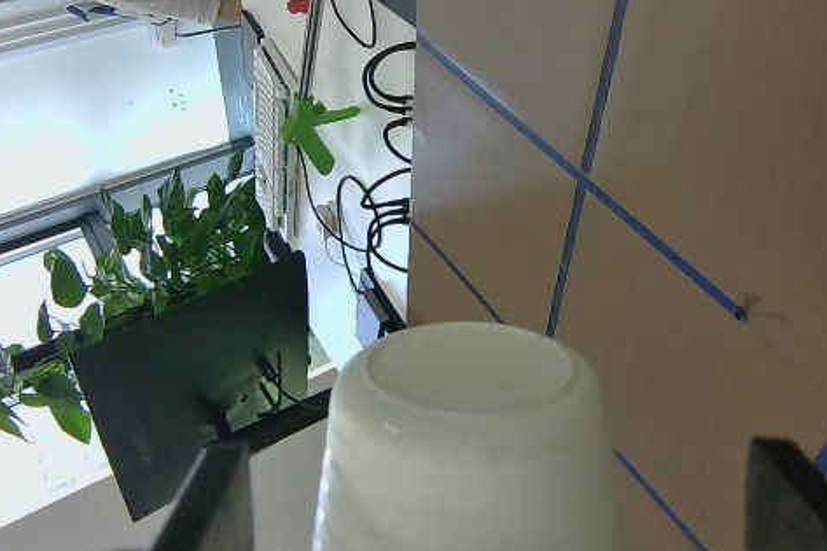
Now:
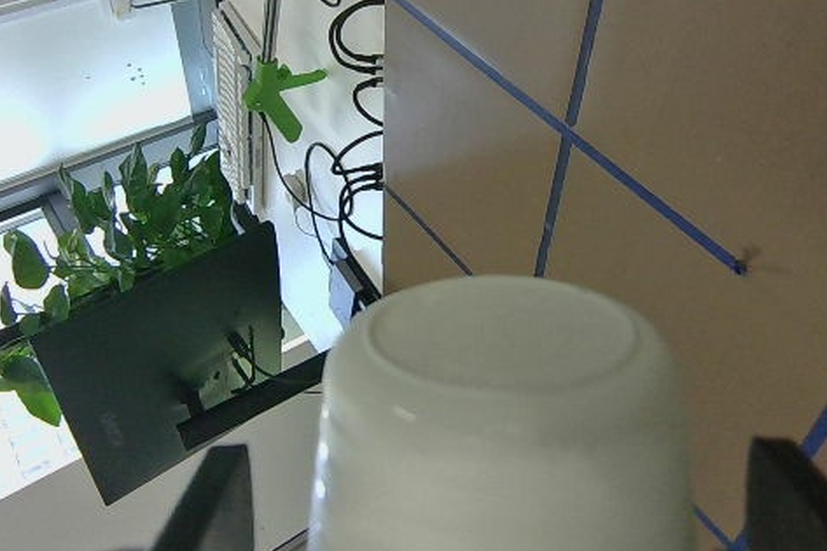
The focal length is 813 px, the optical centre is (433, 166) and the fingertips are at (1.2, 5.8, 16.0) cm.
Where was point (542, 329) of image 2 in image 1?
[502, 367]
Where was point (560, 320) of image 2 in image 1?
[517, 360]
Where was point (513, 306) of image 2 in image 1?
[481, 348]
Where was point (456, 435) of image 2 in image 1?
[425, 449]
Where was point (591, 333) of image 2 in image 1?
[539, 369]
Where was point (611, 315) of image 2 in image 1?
[557, 356]
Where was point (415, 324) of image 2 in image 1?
[404, 359]
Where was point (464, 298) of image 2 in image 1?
[444, 339]
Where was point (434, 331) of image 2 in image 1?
[414, 365]
